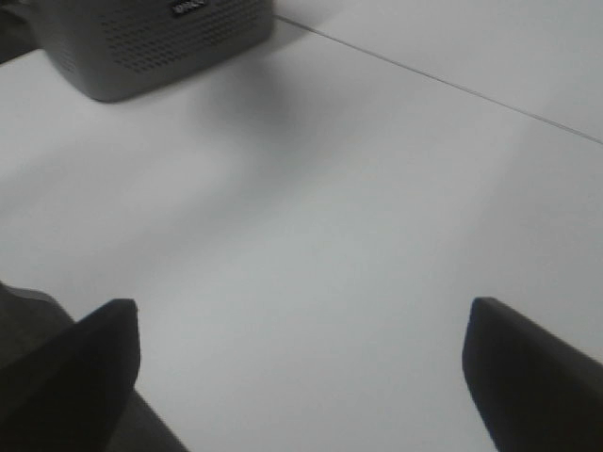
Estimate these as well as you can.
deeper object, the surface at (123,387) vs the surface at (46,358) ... The surface at (123,387)
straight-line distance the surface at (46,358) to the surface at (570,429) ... 3.6 in
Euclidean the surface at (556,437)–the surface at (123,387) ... 3.5 in
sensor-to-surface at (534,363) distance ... 3.6 in
